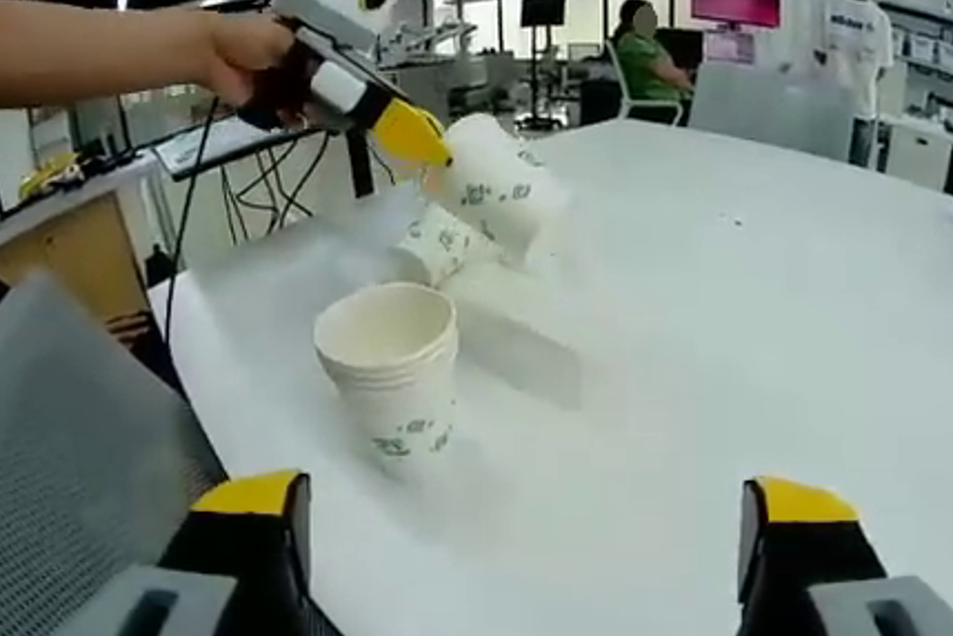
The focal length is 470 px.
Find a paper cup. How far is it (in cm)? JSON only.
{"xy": [492, 185], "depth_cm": 26.7}
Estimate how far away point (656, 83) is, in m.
2.040
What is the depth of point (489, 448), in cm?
27.0
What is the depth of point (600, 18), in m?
4.950
